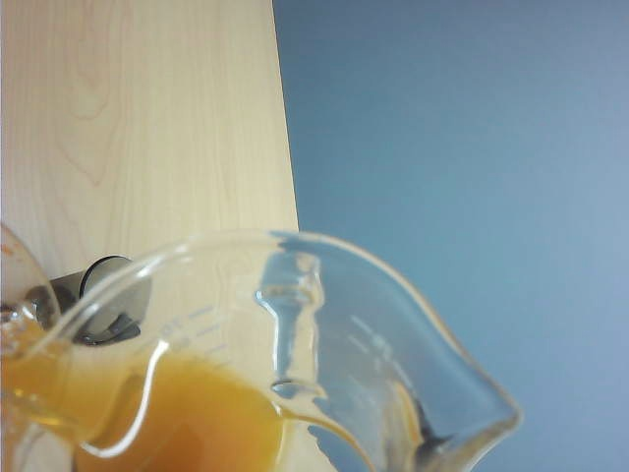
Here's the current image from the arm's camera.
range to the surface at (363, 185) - 27.1 inches
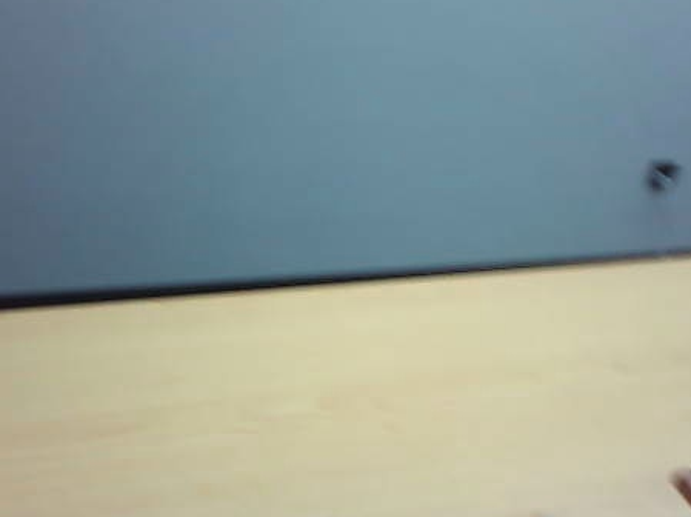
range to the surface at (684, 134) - 87.9 inches
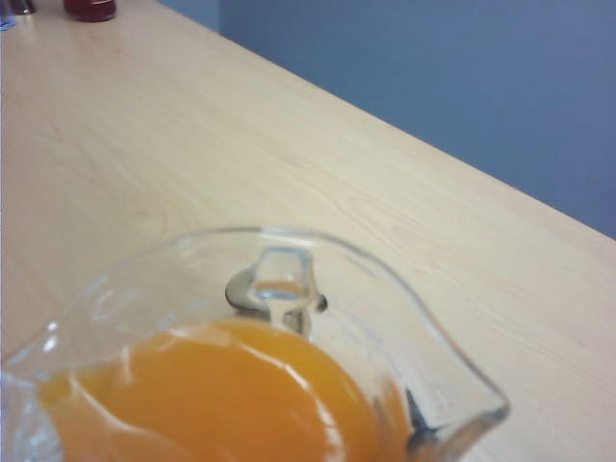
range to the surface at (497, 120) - 64.4 inches
